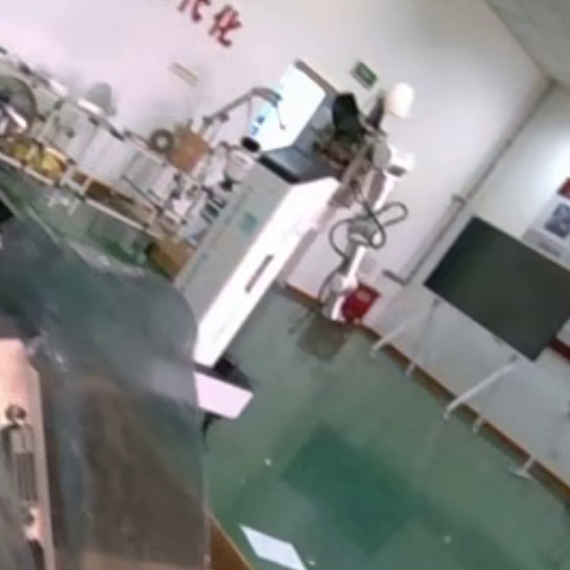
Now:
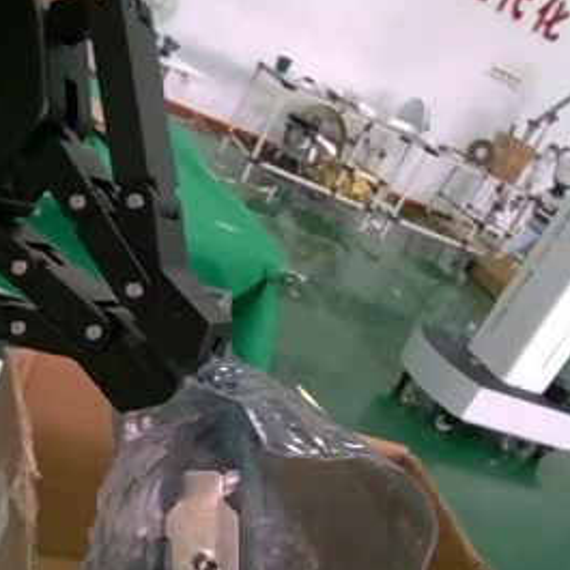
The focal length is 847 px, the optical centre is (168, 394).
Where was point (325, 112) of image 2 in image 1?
[16, 85]
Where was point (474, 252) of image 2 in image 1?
[153, 235]
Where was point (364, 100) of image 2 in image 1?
[55, 77]
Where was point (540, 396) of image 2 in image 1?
[211, 369]
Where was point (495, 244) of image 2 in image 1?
[172, 229]
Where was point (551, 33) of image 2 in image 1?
[225, 39]
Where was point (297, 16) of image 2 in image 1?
out of view
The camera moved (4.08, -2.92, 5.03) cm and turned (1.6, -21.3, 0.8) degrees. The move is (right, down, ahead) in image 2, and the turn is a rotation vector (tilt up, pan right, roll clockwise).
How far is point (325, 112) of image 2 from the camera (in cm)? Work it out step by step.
Same point in image 1: (16, 85)
Lens distortion: small
Without the rotation = (16, 85) rotated by (-1.6, 21.3, -0.8) degrees = (330, 111)
Disparity in x = 330 - 325 = 5 px, too small to triangulate
Depth by eye ≈ 575.4 cm
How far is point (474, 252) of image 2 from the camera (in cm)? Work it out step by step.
Same point in image 1: (153, 235)
Lens distortion: small
Without the rotation = (153, 235) rotated by (-1.6, 21.3, -0.8) degrees = (478, 248)
Disparity in x = 478 - 474 = 4 px, too small to triangulate
Depth by eye ≈ 601.0 cm
